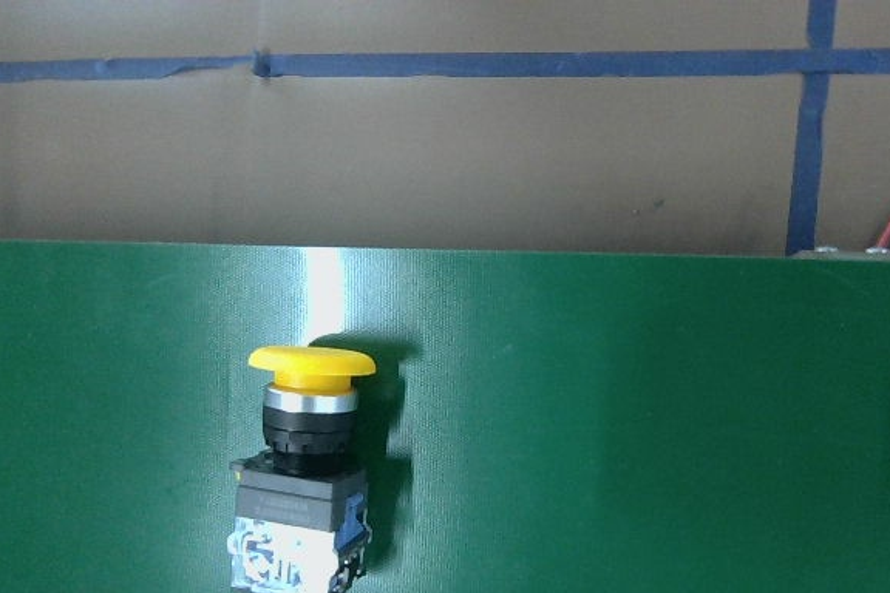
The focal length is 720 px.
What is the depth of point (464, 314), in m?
0.239
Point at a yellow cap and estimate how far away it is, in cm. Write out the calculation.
Pixel: (320, 371)
Edge pixels: (274, 370), (374, 370)
Apparent size = 374 - 274 = 100 px
Real size ≈ 3.2 cm
Distance = focal length * real size / apparent size = 720 * 3.2 / 100 = 23.0 cm
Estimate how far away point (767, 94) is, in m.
0.284
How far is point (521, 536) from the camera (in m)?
0.236
